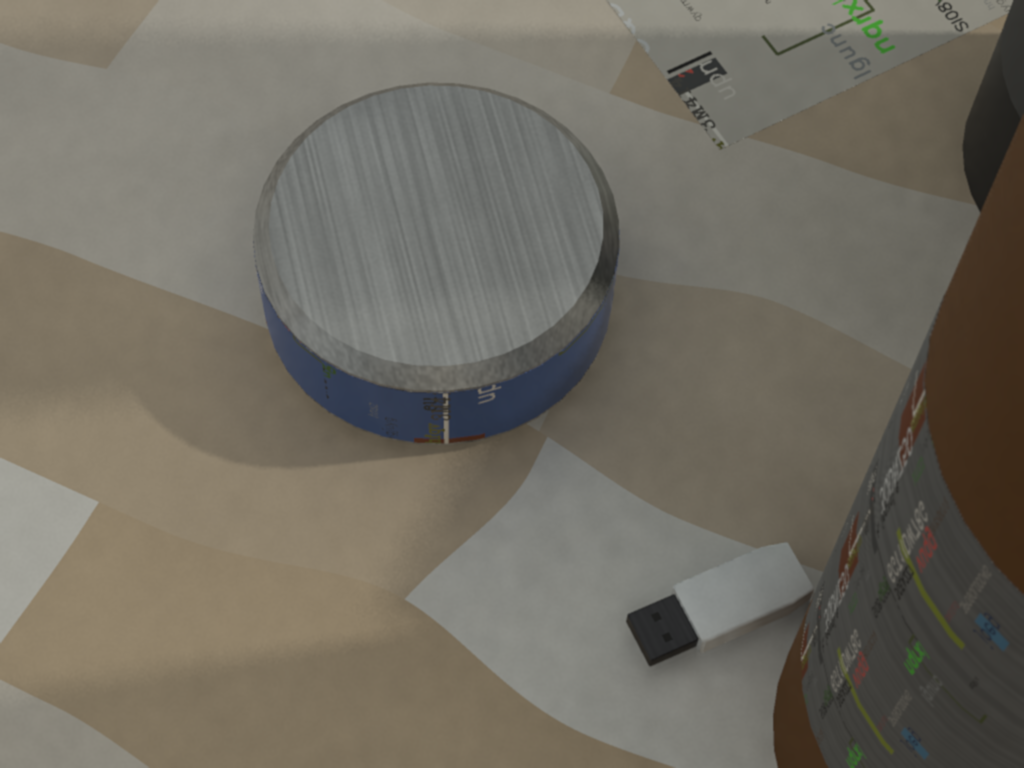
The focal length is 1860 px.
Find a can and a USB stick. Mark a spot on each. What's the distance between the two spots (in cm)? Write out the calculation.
Can: at (437, 262), depth ≈ 42.3 cm
USB stick: at (722, 604), depth ≈ 41.4 cm
Offset in the image plane ≈ 10.0 cm
Depth offset = 42.3 - 41.4 = 0.9 cm
Distance = sqrt(offset in the image plane^2 + depth offset^2) = sqrt(10.0^2 + 0.9^2) = 10.0 cm
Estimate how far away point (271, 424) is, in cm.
44.2
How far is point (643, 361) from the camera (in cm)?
45.2
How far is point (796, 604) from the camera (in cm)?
41.8
